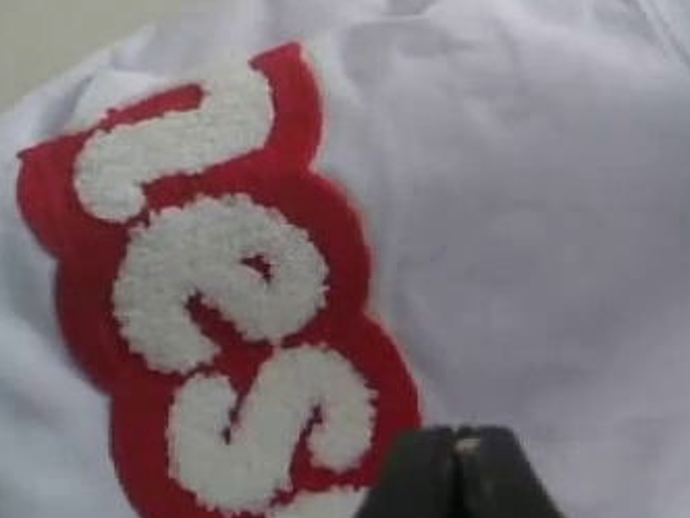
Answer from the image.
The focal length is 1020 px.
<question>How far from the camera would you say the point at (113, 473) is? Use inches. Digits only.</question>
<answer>9.1</answer>
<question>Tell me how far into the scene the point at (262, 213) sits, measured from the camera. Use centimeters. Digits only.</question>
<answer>23.4</answer>
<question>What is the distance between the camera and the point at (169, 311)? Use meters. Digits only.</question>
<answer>0.235</answer>
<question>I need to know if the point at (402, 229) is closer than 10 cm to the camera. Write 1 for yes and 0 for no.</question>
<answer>0</answer>
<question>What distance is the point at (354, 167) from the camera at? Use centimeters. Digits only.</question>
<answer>23.9</answer>
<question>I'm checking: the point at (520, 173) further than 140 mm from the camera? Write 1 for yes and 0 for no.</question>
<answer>1</answer>
